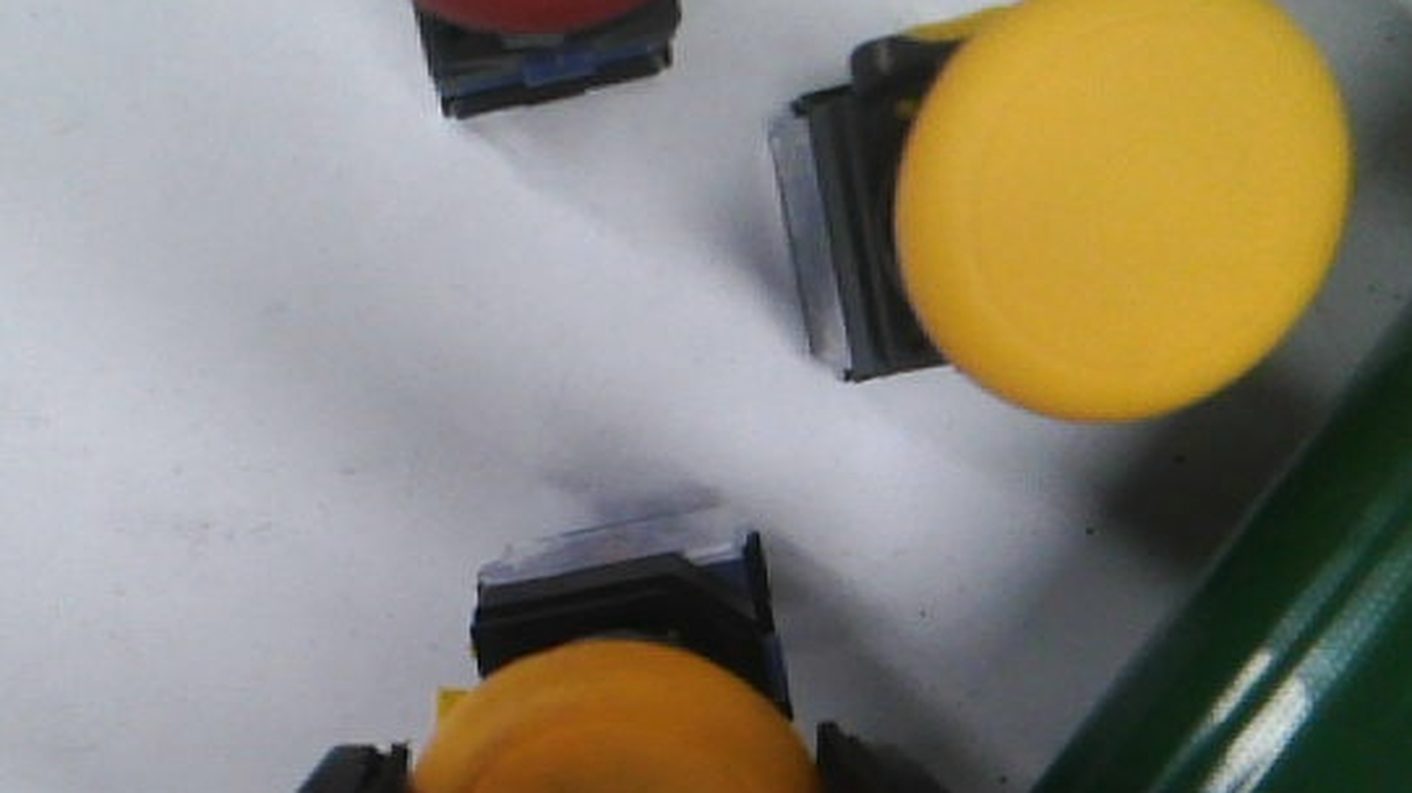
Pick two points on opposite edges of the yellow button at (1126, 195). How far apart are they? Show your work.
True size ≈ 3.8 cm
Edges: (899, 195), (1348, 195)
Size in pixels = 1348 − 899 = 449 px
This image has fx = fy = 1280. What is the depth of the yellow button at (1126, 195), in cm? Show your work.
Distance from the camera = focal length × true size ÷ size in pixels = 1280 × 3.8 ÷ 449 = 10.8 cm
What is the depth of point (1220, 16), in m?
0.108
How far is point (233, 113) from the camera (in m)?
0.176
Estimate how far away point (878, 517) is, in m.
0.195
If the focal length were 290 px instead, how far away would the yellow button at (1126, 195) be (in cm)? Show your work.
Distance from the camera = focal length × true size ÷ size in pixels = 290 × 3.8 ÷ 449 = 2.5 cm
